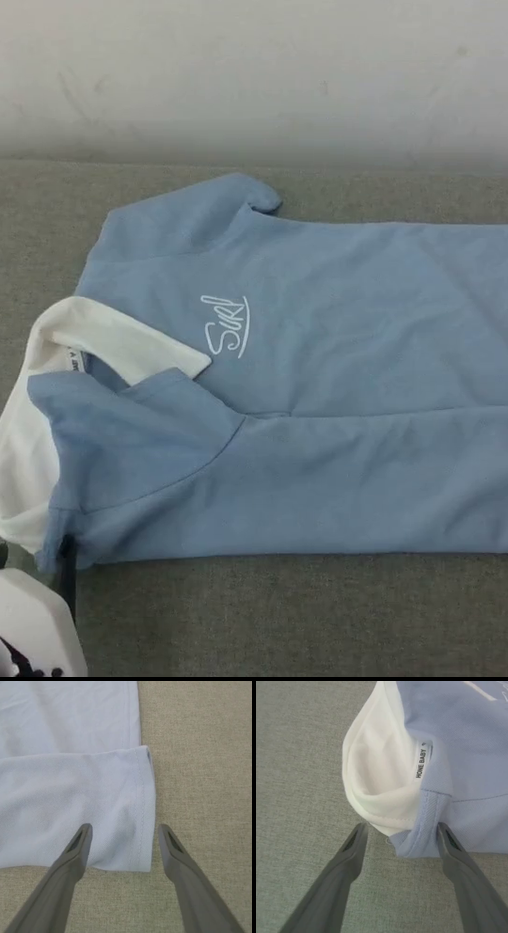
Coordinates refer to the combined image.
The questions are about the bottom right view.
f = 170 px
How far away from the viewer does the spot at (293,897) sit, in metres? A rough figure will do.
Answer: About 0.13 m from the camera.
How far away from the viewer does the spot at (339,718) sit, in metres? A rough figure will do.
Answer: About 0.17 m from the camera.
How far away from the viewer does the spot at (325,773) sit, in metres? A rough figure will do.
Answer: About 0.15 m from the camera.
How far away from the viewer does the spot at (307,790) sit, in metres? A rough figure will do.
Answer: About 0.14 m from the camera.
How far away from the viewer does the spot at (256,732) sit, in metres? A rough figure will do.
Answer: About 0.17 m from the camera.
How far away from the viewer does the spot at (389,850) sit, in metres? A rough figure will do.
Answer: About 0.13 m from the camera.
